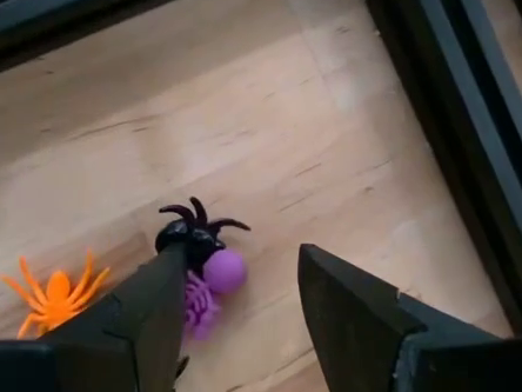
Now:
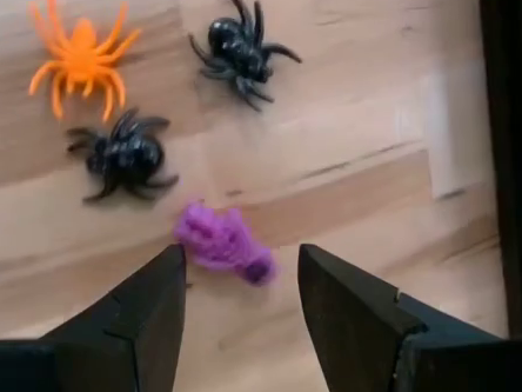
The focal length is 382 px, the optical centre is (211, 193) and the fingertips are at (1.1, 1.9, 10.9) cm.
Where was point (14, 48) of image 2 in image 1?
out of view
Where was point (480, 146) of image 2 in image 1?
[472, 277]
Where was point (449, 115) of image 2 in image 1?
[432, 256]
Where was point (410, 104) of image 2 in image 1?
[389, 256]
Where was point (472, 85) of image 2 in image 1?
[446, 223]
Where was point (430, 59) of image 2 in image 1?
[398, 209]
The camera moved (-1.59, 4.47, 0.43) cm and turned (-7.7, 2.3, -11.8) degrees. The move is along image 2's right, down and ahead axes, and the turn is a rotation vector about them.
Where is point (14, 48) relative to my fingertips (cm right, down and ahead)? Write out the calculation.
Match in image 1: out of view, so can't triangulate
Depth ~ 10.3 cm
Right of the camera = (x - centre x) * depth / focal length = (14 - 211) * 10.3 / 382 = -5.3 cm
Down from the camera = (y - centre y) * depth / focal length = (48 - 193) * 10.3 / 382 = -3.9 cm
From the fingertips = (right, down, depth) - fingertips = (-5.3, -3.9, 10.3) - (1.1, 1.9, 10.9) = (-6.4, -5.8, -0.6) cm
Between the fingers? no
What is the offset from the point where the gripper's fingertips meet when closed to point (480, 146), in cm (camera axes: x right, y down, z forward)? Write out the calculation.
Match in image 1: (472, 277)
Lens distortion: small
Corrected for the turn = (472, 277) rotated by (7.7, -2.3, 11.8) degrees = (427, 270)
Disparity in y = 270 - 146 = 124 px
Pixels from centre = 270 - 193 = 77 px
Depth = (focal length * move down - pixels from centre * move ahead) / disparity = (382 * 4.47 - 77 * 0.43) / 124 = (1707.54 - 33.11) / 124 = 1674.43 / 124 = 13.5 cm
Right of the camera = (x - centre x) * depth / focal length = (480 - 211) * 13.5 / 382 = 9.5 cm
Down from the camera = (y - centre y) * depth / focal length = (146 - 193) * 13.5 / 382 = -1.7 cm
From the fingertips = (right, down, depth) - fingertips = (9.5, -1.7, 13.5) - (1.1, 1.9, 10.9) = (8.4, -3.6, 2.6) cm
Between the fingers? no
